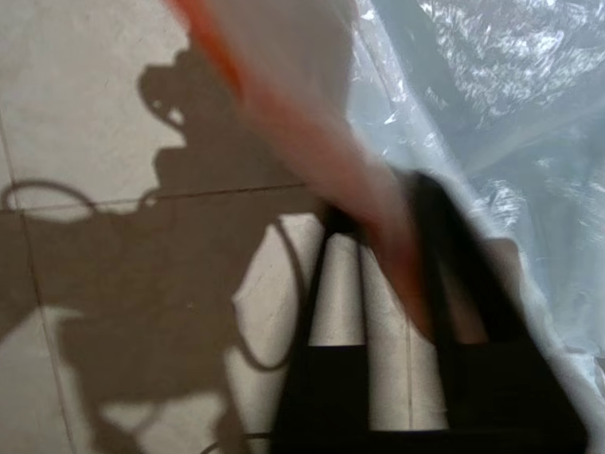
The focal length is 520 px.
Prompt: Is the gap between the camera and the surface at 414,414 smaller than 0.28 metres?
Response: No

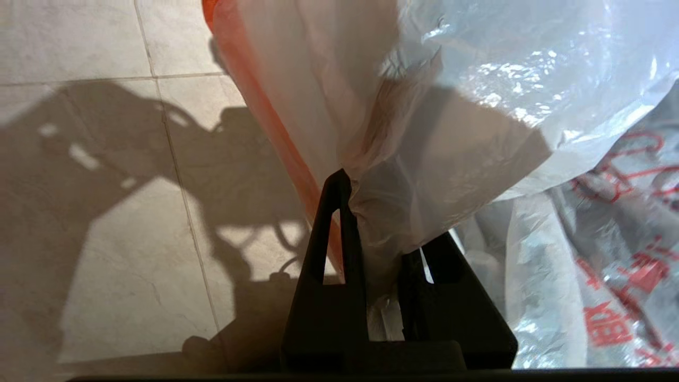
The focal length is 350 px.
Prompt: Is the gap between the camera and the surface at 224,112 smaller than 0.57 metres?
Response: Yes

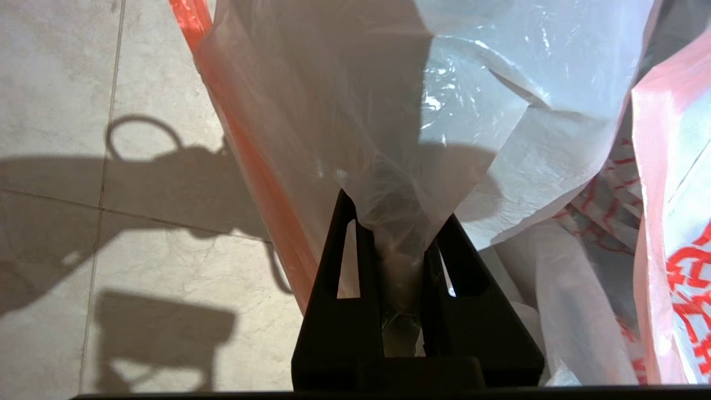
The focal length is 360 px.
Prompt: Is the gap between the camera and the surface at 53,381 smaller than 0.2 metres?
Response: No

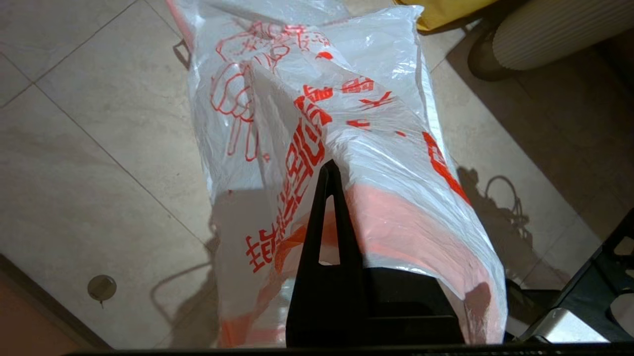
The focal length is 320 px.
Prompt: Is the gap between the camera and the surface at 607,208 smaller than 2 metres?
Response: Yes

